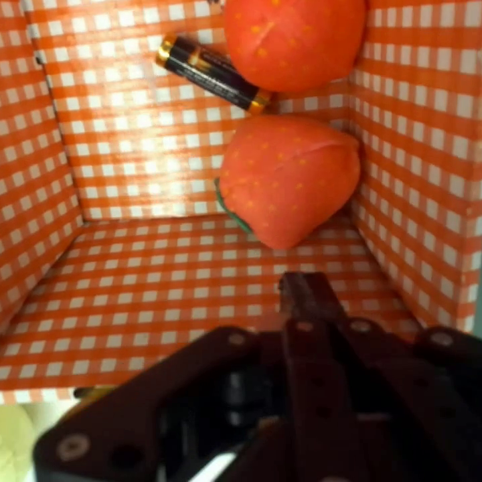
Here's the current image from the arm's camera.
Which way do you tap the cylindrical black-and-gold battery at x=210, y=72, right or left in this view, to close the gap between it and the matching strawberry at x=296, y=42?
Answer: right
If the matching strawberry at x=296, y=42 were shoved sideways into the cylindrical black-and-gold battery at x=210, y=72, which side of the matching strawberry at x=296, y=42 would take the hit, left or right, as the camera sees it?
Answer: left
